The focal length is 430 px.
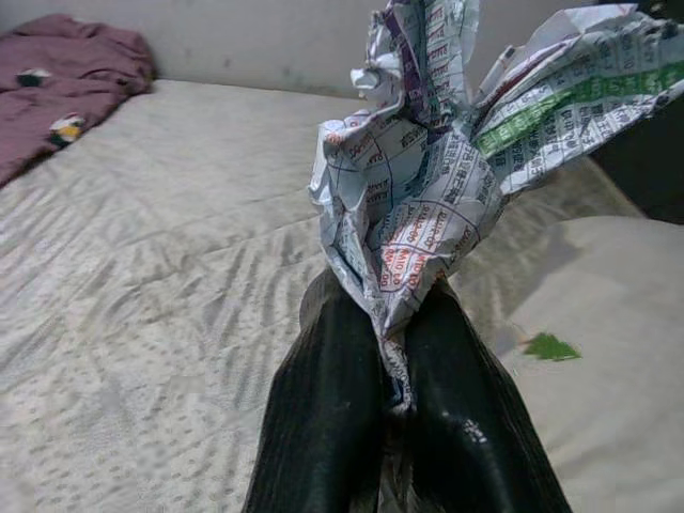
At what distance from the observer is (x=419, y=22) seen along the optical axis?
85 mm

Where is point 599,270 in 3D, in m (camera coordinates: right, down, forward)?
(0.303, 0.020, 0.510)

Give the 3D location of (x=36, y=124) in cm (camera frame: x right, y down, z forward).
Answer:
(-69.6, -29.6, 98.6)

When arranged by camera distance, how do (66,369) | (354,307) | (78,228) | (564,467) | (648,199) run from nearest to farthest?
(354,307) < (564,467) < (66,369) < (78,228) < (648,199)

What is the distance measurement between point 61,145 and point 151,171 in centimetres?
24.3

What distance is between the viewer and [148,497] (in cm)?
41.6

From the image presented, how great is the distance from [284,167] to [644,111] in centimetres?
92.2

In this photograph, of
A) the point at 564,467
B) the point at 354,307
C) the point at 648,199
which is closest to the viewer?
the point at 354,307

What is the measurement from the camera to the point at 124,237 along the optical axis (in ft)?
2.39

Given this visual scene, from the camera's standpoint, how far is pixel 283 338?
583mm

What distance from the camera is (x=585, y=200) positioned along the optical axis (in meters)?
0.94

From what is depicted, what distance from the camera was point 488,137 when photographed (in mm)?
82

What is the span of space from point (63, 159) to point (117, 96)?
0.33 meters

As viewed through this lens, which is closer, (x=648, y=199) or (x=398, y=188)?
(x=398, y=188)

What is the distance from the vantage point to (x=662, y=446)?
0.34m

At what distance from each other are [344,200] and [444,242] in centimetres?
1.8

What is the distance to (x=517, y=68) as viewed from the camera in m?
0.08

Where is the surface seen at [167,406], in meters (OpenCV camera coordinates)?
(-0.199, 0.173, 0.492)

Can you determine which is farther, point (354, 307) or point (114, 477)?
point (114, 477)

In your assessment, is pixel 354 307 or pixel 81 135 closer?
pixel 354 307

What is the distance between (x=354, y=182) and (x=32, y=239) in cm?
80.8

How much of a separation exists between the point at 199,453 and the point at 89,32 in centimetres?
132.9

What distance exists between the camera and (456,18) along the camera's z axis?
0.09 meters
